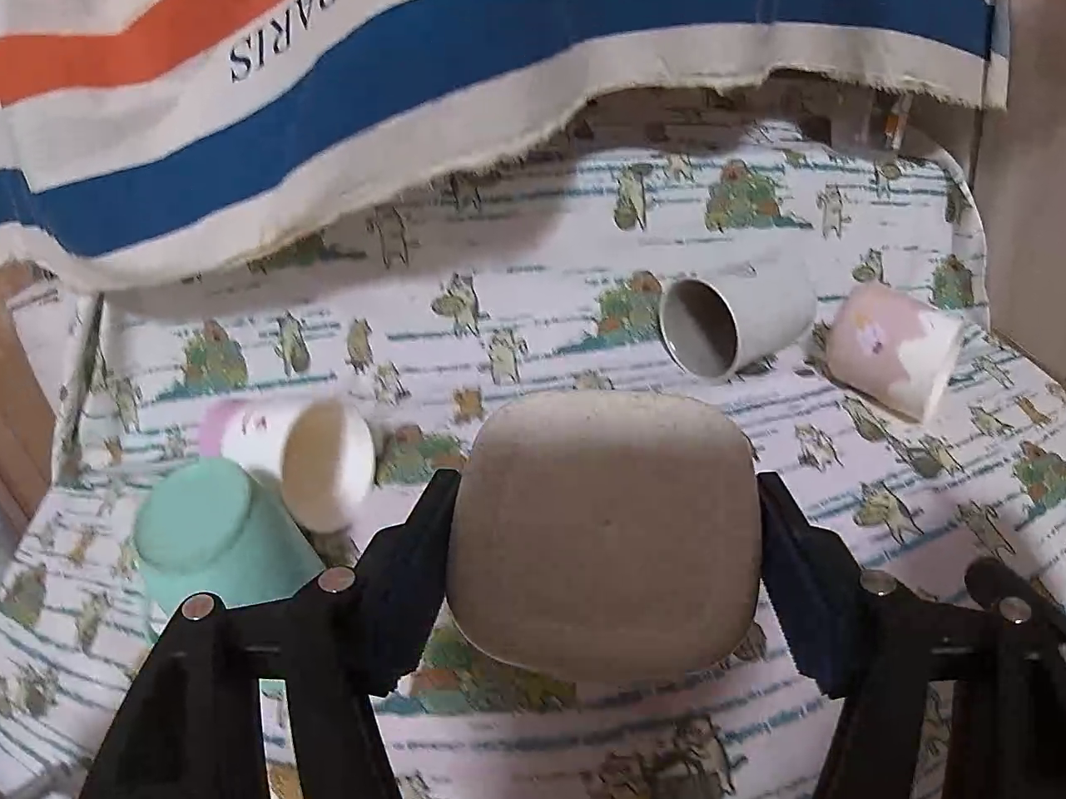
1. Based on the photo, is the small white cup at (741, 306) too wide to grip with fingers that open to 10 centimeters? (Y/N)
N
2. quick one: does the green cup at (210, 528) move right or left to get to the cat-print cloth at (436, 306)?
right
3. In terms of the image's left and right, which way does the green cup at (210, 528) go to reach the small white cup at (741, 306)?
right
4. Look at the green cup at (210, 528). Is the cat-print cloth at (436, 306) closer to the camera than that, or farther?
farther
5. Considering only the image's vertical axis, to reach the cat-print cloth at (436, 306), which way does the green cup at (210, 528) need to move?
up
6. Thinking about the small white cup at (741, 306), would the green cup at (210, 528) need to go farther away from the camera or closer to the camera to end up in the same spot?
farther
